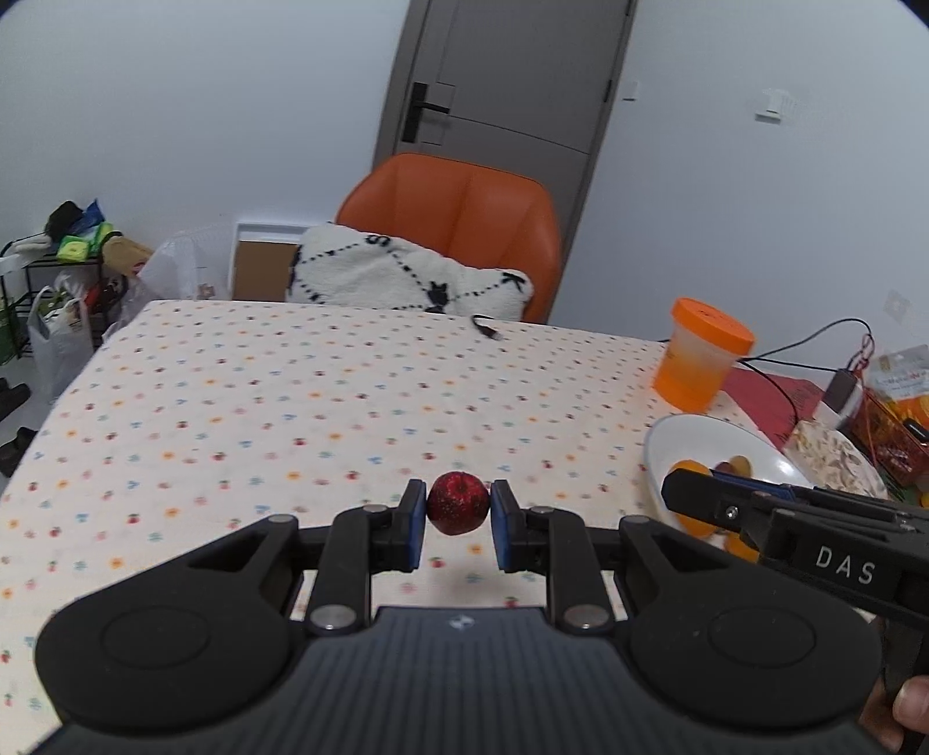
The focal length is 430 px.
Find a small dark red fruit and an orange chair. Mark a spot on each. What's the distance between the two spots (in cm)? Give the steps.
Small dark red fruit: at (458, 502), depth ≈ 14.6 cm
Orange chair: at (464, 214), depth ≈ 89.9 cm
Offset in the image plane ≈ 42.1 cm
Depth offset = 89.9 - 14.6 = 75.3 cm
Straight-line distance = √(offset in the image plane² + depth offset²) = √(42.1² + 75.3²) = 86.3 cm
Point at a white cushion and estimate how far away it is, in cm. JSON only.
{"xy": [406, 272], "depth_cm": 80.4}
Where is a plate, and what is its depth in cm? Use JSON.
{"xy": [703, 436], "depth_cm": 34.8}
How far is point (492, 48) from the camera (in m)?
1.25
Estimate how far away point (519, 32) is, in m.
1.23
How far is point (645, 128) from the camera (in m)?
1.28
